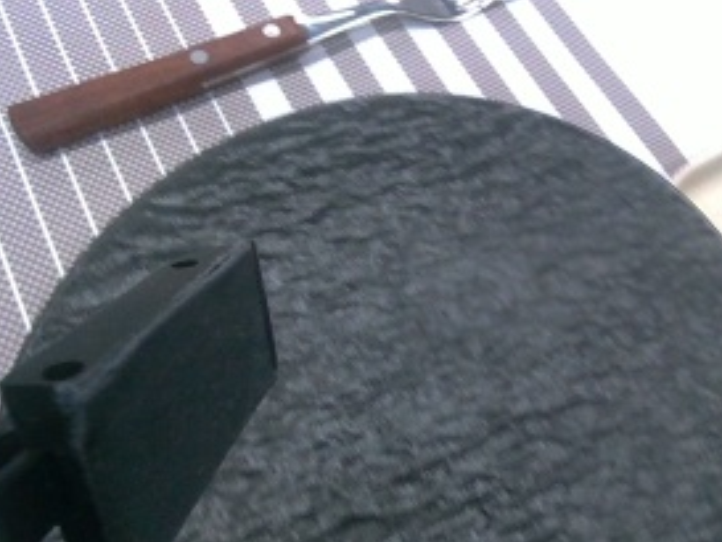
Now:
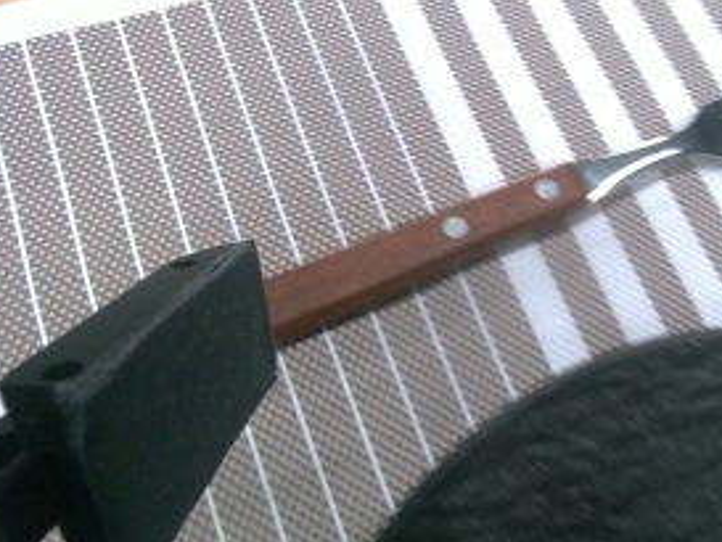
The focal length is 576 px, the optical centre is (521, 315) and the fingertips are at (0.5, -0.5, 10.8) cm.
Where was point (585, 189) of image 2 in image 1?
[305, 33]
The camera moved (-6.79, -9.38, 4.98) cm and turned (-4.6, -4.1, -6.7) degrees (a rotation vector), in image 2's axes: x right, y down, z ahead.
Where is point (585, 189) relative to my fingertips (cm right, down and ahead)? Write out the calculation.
Same point in image 1: (305, 33)
Lens distortion: small
Without the rotation = (305, 33) rotated by (4.6, 4.1, 6.7) degrees = (380, -41)
Parallax in y = -41 - 189 = -230 px
Pixels from centre = -41 - 315 = -356 px
Depth = (focal length × move down - pixels from centre × move ahead) / parallax = (576 × (-9.38) - (-356) × 4.98) / (-230) = (-5402.88 - (-1772.88)) / (-230) = -3630 / (-230) = 15.8 cm
Right of the camera = (x - centre x) × depth / focal length = (585 - 521) × 15.8 / 576 = 1.8 cm
Down from the camera = (y - centre y) × depth / focal length = (189 - 315) × 15.8 / 576 = -3.5 cm
Offset = (right, down, depth) - fingertips = (1.8, -3.5, 15.8) - (0.5, -0.5, 10.8) = (1.3, -3.0, 5.0) cm
Is that point where the fingertips would close? no
